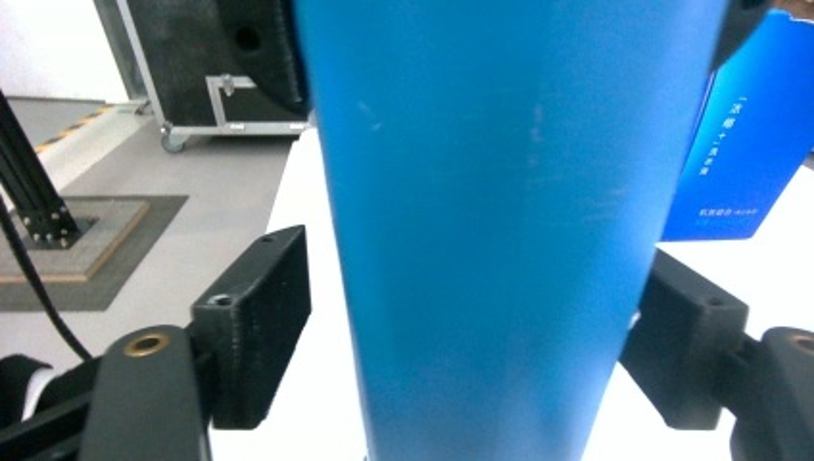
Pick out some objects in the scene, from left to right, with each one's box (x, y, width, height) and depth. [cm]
black metal stand: [0, 92, 81, 156]; 130.6 cm
blue box: [662, 10, 152, 232]; 26.6 cm

